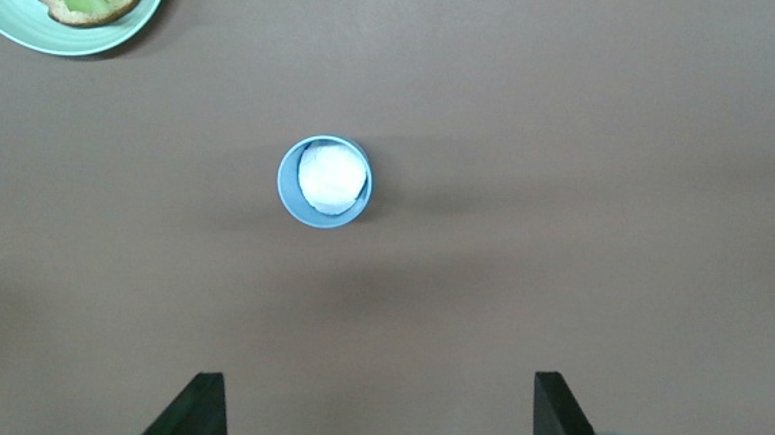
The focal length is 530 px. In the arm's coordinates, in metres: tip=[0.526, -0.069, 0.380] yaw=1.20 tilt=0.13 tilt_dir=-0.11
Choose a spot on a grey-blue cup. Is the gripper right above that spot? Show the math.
Grey-blue cup: pixel (292, 196)
Going straight down, the gripper lands at: (391, 164)
Gap right in the picture ≈ -0.098 m
Gap up in the picture ≈ -0.023 m
Picture right, in the arm's axes = (cos(yaw), sin(yaw)) = (cos(1.20), sin(1.20)) = (0.362, 0.932)
Picture up, in the arm's axes = (-sin(yaw), cos(yaw)) = (-0.932, 0.362)
Move = gap right × picture right + gap up × picture up = -0.098 × (0.362, 0.932) + (-0.023) × (-0.932, 0.362) = (-0.014, -0.100) m
Target = tip + move = (0.526, -0.069) + (-0.014, -0.100) = (0.512, -0.169) m
Distance to move = √((-0.014)² + (-0.100)²) = 0.101 m
Lined up (within 0.02 m)? 0.101 ≥ 0.02, so no
